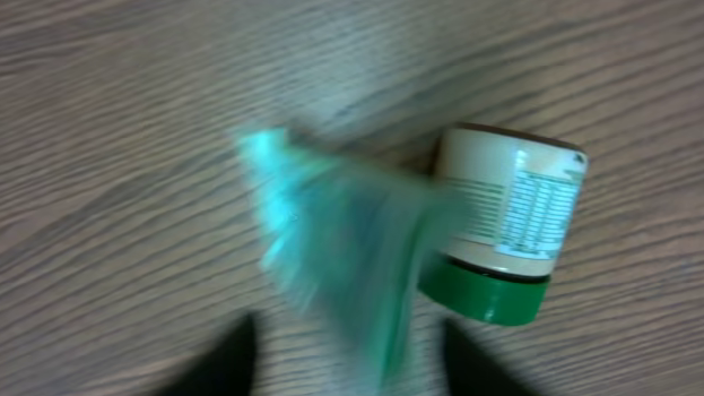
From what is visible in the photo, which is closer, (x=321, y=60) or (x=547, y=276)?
(x=547, y=276)

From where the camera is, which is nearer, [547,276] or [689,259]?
[547,276]

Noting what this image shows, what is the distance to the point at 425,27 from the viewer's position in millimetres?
198

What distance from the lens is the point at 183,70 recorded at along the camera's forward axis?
208mm

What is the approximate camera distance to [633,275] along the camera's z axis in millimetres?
220

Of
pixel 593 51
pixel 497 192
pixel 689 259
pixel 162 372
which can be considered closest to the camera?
pixel 497 192

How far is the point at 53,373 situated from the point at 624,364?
381 mm

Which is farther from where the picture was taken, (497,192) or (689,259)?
(689,259)

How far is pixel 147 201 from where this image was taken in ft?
0.738

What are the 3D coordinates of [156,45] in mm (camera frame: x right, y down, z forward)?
(-111, -86, 206)

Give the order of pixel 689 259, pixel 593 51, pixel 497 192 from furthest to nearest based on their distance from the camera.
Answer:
pixel 689 259
pixel 593 51
pixel 497 192

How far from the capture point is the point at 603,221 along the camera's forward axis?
214 mm

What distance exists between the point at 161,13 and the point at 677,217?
1.045 ft

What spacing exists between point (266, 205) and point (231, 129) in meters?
0.049

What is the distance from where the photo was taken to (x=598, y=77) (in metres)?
0.199

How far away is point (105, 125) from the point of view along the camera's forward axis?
217 millimetres

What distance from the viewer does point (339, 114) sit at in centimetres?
20.9

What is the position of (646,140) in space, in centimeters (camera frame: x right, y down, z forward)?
(16.6, -3.2, 20.4)

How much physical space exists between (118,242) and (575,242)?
0.927 feet

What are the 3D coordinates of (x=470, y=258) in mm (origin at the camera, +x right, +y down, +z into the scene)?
(52, 27, 161)

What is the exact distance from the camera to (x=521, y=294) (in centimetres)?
15.8

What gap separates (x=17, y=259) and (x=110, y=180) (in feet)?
0.284

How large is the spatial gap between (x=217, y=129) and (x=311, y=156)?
5.7 cm
